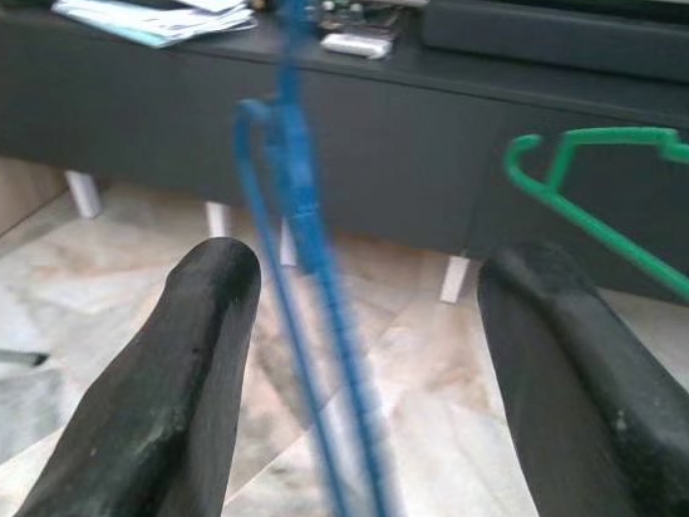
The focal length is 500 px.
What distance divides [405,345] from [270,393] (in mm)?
289

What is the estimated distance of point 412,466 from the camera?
0.835m

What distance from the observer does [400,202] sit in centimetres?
89.8

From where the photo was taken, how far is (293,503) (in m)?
0.774

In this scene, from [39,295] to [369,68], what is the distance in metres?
0.836

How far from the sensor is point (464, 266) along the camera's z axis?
3.446 ft

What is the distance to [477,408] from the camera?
0.925 metres

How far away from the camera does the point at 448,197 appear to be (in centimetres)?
86.6

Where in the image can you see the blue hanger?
(305,260)

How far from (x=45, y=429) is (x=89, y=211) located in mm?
602

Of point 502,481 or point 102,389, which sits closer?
point 102,389

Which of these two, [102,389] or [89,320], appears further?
[89,320]

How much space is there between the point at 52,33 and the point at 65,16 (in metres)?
0.044

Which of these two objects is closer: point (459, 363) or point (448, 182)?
point (448, 182)

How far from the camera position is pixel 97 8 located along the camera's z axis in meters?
0.857

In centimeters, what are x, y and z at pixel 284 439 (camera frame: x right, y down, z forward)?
(-10.1, 30.7, 85.4)

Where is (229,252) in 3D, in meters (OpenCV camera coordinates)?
(-0.021, -0.001, 0.093)

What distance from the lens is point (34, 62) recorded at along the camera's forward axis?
920mm
